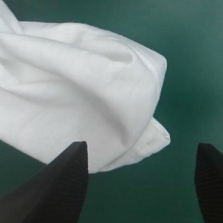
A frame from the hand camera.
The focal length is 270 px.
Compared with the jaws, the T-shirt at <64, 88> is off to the left.
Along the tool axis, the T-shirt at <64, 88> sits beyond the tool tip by 5 centimetres.
